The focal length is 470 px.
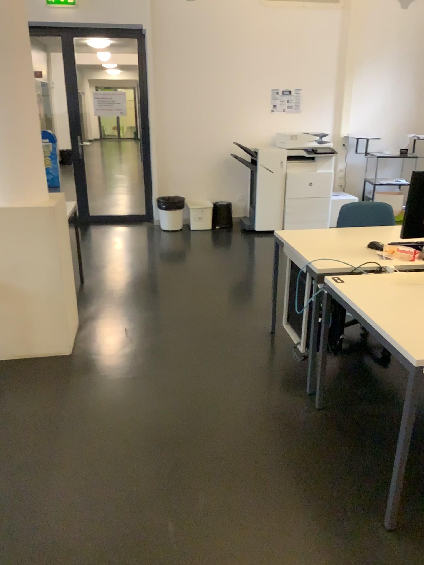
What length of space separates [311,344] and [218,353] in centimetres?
74

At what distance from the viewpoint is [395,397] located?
2.51 m

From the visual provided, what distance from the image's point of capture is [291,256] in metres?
2.64

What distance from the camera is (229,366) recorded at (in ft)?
9.42

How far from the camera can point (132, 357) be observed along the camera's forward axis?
297 centimetres

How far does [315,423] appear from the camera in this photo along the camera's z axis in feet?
7.68

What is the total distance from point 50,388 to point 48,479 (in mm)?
716

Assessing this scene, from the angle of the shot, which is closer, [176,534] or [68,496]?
[176,534]

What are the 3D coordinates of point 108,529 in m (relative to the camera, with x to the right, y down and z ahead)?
(-0.38, 0.95, 1.76)

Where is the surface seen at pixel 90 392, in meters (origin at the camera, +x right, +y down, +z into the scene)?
(-0.66, 0.64, 2.60)

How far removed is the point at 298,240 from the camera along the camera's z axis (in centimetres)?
281

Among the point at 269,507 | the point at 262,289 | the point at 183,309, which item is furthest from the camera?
the point at 262,289

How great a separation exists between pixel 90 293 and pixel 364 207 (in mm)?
2264

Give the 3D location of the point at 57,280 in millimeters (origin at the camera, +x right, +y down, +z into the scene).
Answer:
(-925, 24, 2844)

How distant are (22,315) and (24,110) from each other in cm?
120

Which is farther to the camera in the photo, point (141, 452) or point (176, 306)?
point (176, 306)

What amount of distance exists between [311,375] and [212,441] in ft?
2.07

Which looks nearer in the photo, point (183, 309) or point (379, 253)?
point (379, 253)

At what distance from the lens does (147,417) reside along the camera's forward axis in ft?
7.86

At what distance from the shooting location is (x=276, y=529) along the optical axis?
176 centimetres

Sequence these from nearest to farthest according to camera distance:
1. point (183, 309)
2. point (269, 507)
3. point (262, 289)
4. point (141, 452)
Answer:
point (269, 507), point (141, 452), point (183, 309), point (262, 289)

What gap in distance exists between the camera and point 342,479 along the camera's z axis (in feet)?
6.53

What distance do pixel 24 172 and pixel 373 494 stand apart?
2.41m
